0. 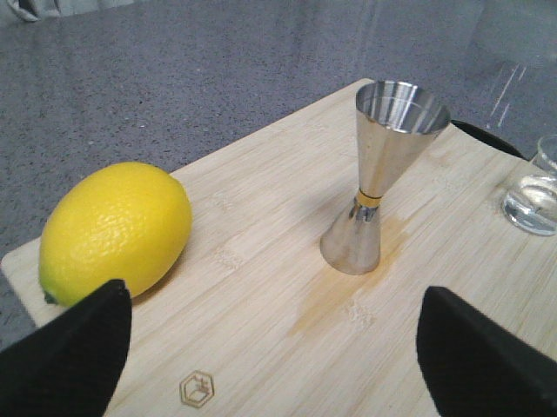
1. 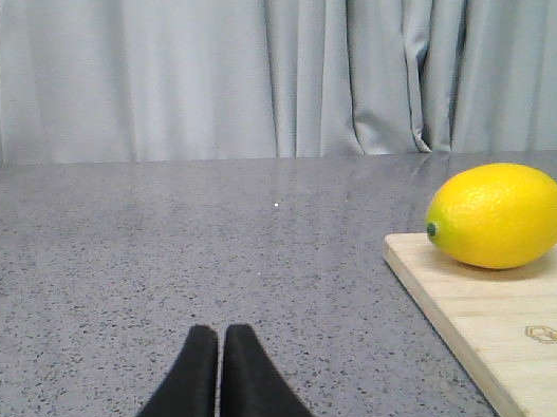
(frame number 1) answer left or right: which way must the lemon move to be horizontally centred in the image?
left

